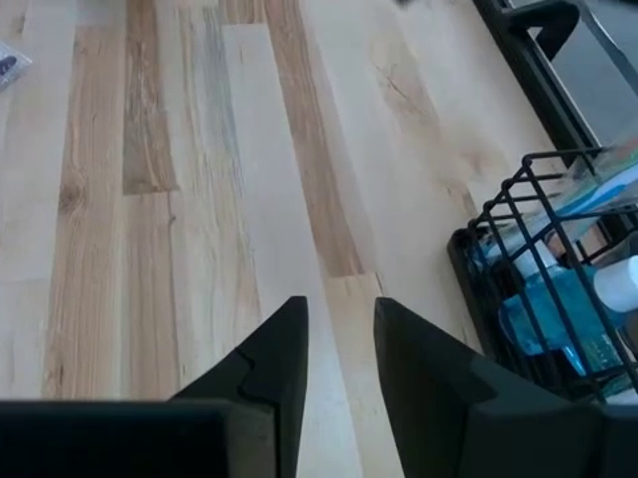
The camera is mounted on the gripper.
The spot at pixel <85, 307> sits 26.5cm from the camera.
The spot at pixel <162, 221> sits 30.1cm from the camera.
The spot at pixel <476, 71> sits 41.6cm from the camera.
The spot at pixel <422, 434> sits 7.5cm from the camera.
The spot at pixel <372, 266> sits 30.6cm from the camera.
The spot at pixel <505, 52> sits 42.8cm from the camera.
